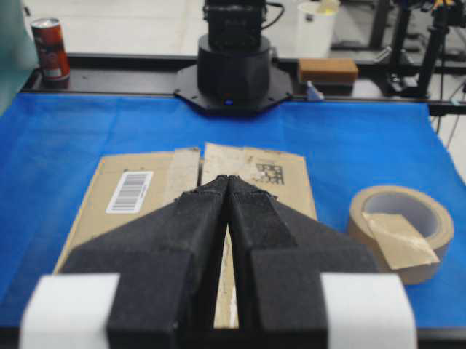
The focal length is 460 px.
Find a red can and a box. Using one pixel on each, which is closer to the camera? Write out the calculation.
Red can: at (49, 48), depth ≈ 89.3 cm
Box: at (145, 191), depth ≈ 40.7 cm
Depths: 40.7 < 89.3
Closer to the camera: box
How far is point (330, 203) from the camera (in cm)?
57.5
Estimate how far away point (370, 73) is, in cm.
95.3
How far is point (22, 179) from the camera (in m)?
0.606
